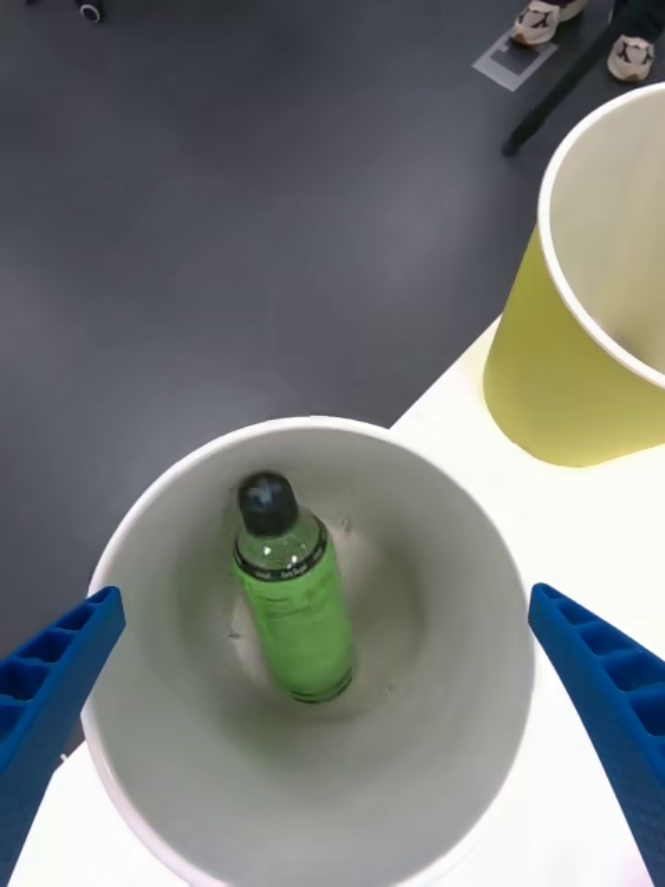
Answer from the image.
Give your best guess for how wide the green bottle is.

5.7 cm

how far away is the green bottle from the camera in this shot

30.7 cm

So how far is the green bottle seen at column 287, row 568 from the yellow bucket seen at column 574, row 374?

20.4 cm

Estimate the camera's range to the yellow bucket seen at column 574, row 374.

32.3 cm

